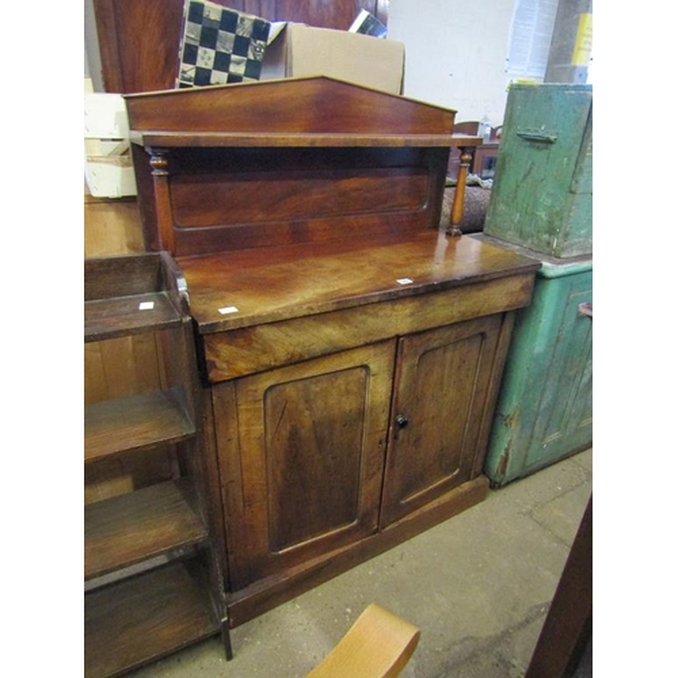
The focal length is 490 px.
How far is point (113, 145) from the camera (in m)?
1.323
